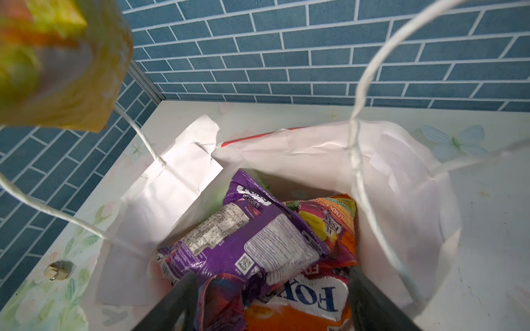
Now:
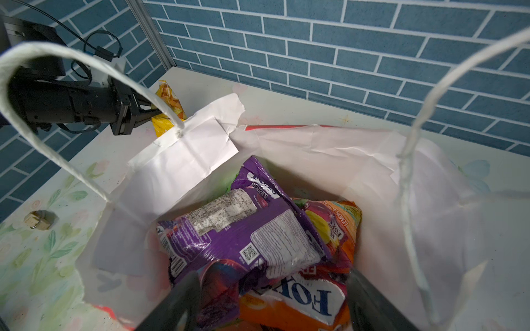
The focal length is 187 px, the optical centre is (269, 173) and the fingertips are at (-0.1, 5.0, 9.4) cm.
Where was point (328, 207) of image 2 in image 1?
[321, 204]
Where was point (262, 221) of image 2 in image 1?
[255, 230]
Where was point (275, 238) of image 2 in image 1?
[268, 244]
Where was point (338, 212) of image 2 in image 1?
[332, 206]
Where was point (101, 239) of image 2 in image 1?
[103, 275]
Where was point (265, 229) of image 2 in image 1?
[258, 237]
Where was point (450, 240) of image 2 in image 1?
[429, 214]
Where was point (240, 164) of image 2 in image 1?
[229, 179]
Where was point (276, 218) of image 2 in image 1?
[269, 224]
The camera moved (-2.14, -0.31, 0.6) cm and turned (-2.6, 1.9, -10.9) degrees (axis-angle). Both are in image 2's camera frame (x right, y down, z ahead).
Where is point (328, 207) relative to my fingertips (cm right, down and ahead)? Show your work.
In image 1: (321, 204)
Lens distortion: small
Corrected for the turn = (321, 204) rotated by (2.6, -1.9, 10.9) degrees = (308, 204)
Parallax in x = 308 - 328 = -20 px
Pixels from centre = 308 - 269 = 39 px
Depth = (focal length · move right - pixels from centre · move ahead) / parallax = (187 · (-2.14) - 39 · 0.6) / (-20) = (-400.18 - 23.4) / (-20) = -423.58 / (-20) = 21.2 cm
Right of the camera ≈ 6.6 cm
Down from the camera ≈ 3.6 cm
Offset = (right, down, depth) - fingertips = (6.6, 3.6, 21.2) - (-0.1, 5.0, 9.4) = (6.7, -1.4, 11.8) cm
Between the fingers? no
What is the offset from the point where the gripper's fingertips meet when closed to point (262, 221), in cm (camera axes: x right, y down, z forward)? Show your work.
In image 1: (255, 230)
Lens distortion: small
Corrected for the turn = (255, 230) rotated by (2.6, -1.9, 10.9) degrees = (239, 217)
Parallax in x = 239 - 262 = -23 px
Pixels from centre = 239 - 269 = -30 px
Depth = (focal length · move right - pixels from centre · move ahead) / parallax = (187 · (-2.14) - (-30) · 0.6) / (-23) = (-400.18 - (-18)) / (-23) = -382.18 / (-23) = 16.6 cm
Right of the camera ≈ -0.6 cm
Down from the camera ≈ 4.0 cm
Offset = (right, down, depth) - fingertips = (-0.6, 4.0, 16.6) - (-0.1, 5.0, 9.4) = (-0.5, -1.0, 7.2) cm
Between the fingers? no
